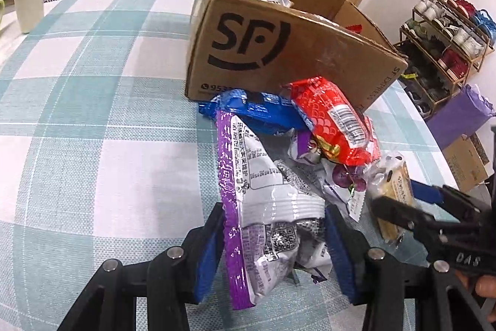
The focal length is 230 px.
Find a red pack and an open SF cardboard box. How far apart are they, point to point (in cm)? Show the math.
Red pack: pixel (330, 116), depth ≈ 16.7 cm
Open SF cardboard box: pixel (282, 38), depth ≈ 18.5 cm
Offset across the image ≈ 8.1 cm
Depth offset = 18.5 − 16.7 = 1.8 cm
Straight-line distance = √(offset across the image² + depth offset²) = √(8.1² + 1.8²) = 8.3 cm
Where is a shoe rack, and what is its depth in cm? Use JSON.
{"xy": [454, 28], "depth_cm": 129.9}
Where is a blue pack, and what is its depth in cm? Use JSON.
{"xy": [253, 109], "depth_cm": 18.2}
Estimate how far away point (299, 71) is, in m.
0.224
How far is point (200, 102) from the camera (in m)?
0.236
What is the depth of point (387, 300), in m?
0.050
